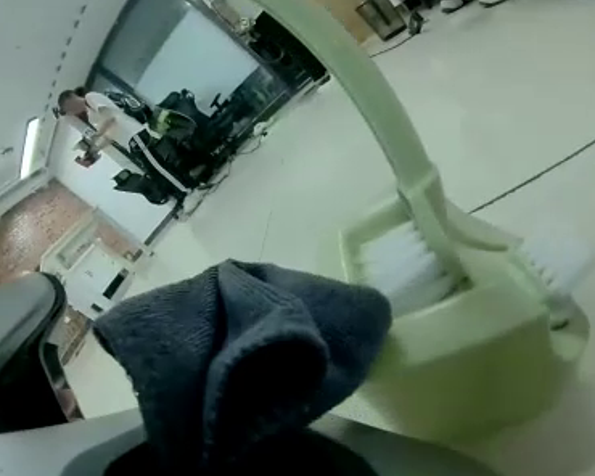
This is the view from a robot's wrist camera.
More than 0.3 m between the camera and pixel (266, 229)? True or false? true
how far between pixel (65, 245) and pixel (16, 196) 3.02 m
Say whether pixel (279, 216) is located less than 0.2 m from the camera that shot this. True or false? false
